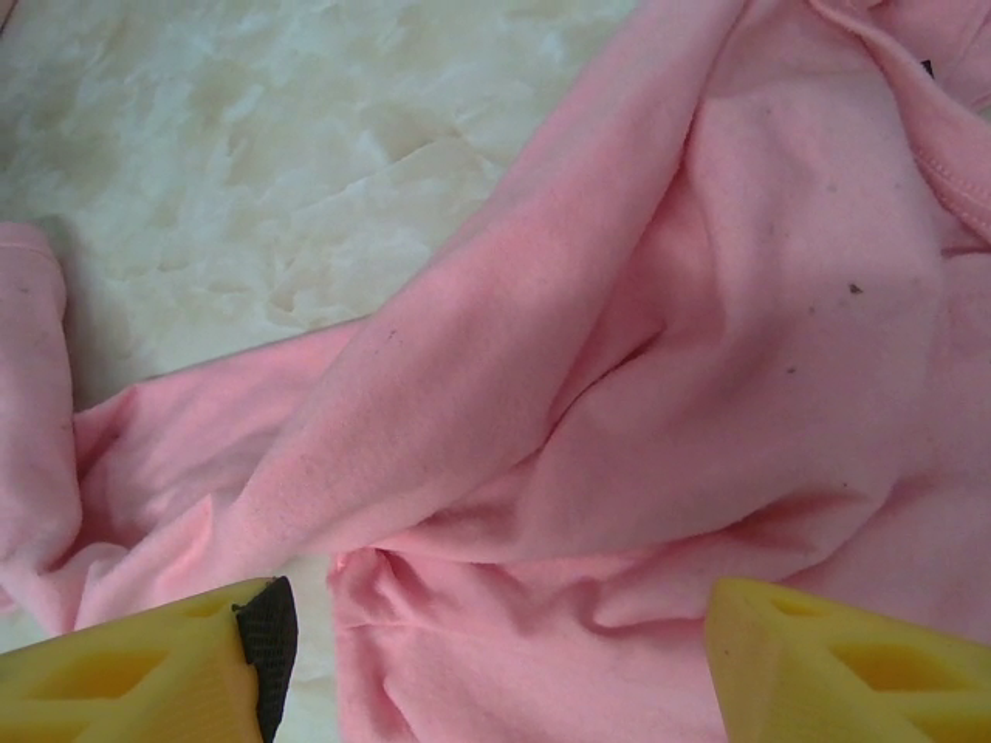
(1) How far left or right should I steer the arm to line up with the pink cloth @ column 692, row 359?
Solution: Right: 2.1 inches.
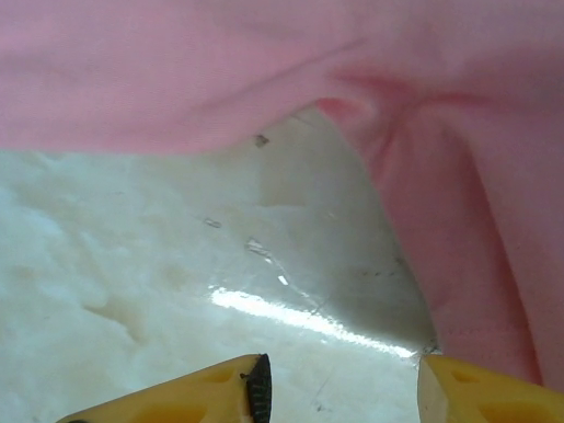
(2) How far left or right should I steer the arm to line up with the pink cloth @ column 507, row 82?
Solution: Right: 1.6 inches.
